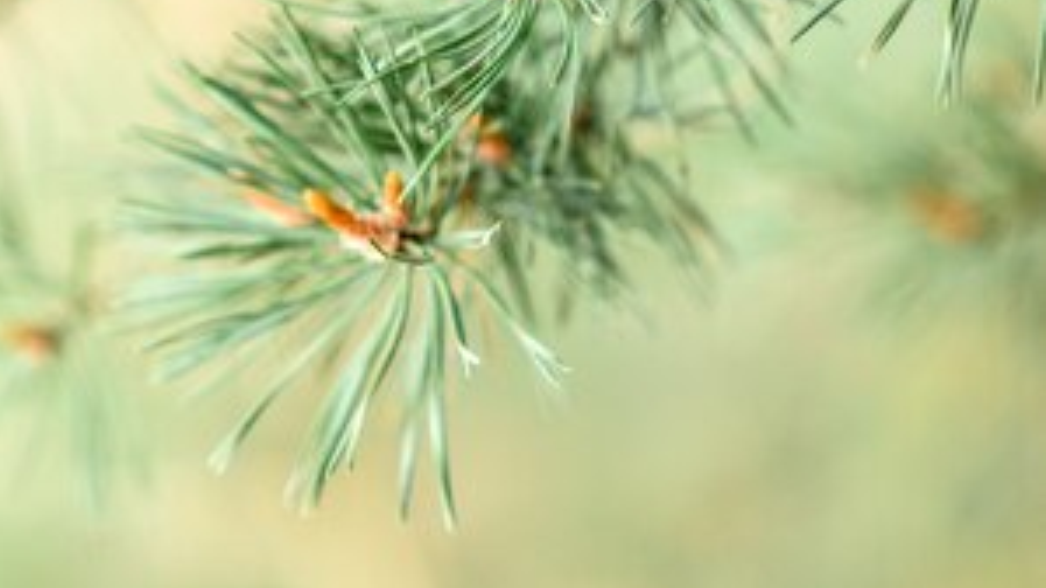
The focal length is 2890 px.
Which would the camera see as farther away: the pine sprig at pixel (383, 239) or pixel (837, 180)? pixel (837, 180)
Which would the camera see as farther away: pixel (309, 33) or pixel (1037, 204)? pixel (1037, 204)
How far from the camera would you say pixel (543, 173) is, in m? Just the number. 0.474
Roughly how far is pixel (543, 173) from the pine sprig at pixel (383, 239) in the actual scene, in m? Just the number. 0.041
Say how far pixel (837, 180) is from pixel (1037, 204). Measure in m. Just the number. 0.043
